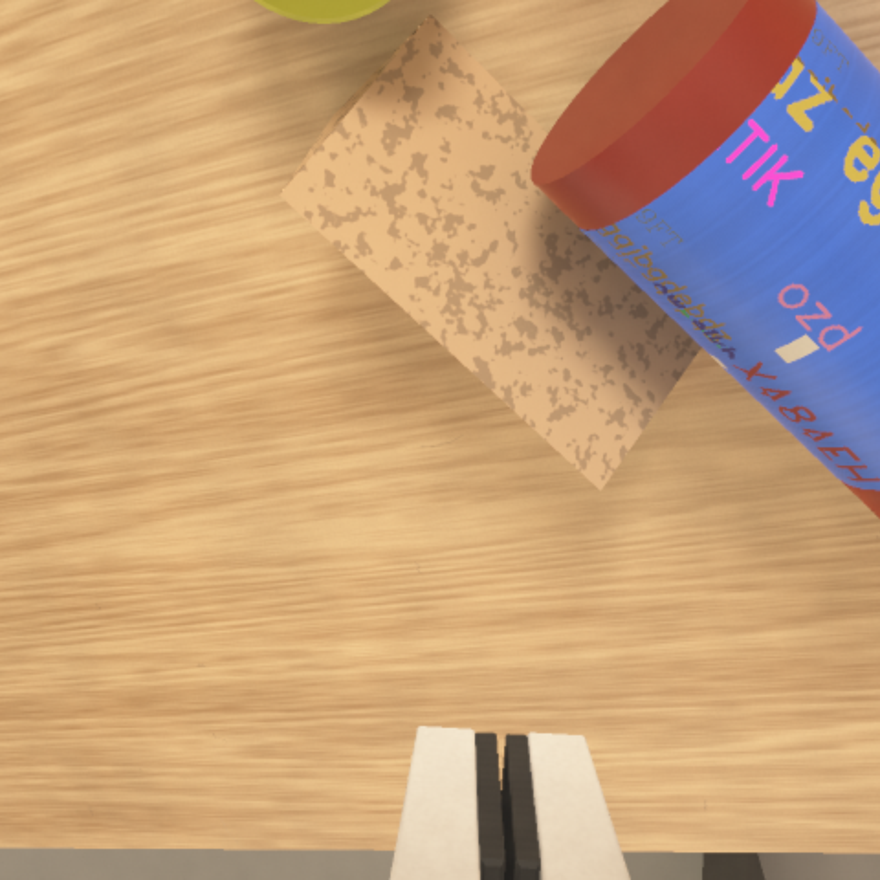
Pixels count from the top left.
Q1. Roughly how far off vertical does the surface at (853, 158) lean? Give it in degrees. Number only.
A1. 43

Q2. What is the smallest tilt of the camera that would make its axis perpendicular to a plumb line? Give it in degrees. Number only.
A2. 50

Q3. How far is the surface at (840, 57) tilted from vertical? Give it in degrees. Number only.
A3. 15

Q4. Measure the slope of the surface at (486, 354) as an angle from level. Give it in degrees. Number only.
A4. 51

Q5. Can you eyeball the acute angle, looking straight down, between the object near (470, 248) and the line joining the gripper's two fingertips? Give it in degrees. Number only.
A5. 41

